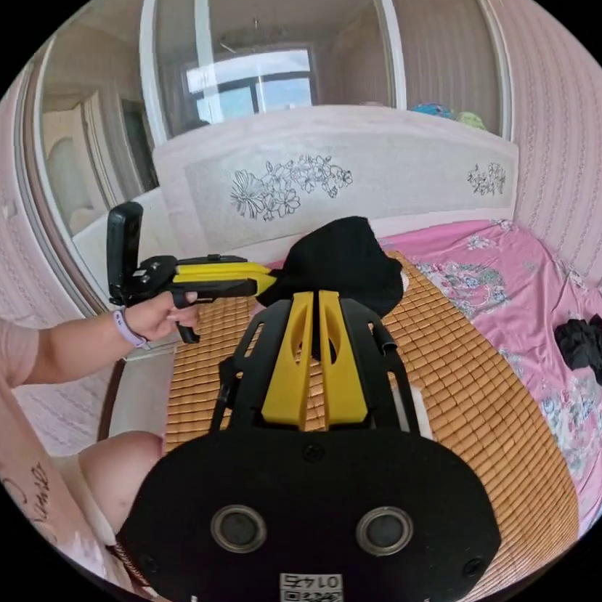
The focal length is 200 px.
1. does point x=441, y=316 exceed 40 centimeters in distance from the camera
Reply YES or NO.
YES
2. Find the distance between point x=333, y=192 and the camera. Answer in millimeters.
743 millimeters
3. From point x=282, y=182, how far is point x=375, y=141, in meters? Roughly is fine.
0.43 meters
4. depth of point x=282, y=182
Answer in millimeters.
694 millimeters
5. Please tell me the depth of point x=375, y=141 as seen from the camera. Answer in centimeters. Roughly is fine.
64 centimeters
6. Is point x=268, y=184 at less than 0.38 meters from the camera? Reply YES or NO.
NO
